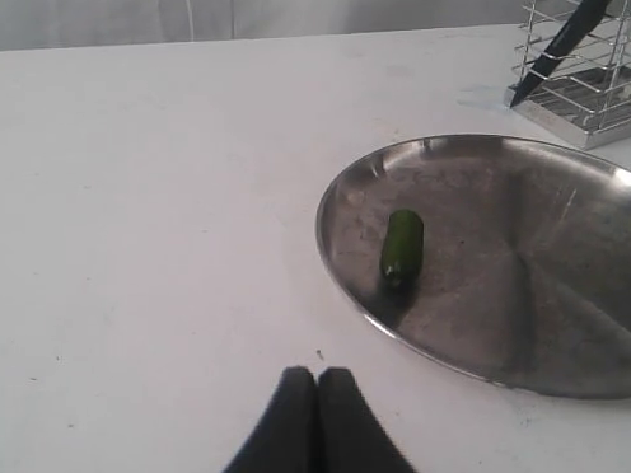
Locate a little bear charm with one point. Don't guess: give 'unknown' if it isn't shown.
unknown
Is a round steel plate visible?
Yep
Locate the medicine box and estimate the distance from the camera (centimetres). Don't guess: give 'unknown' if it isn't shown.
unknown
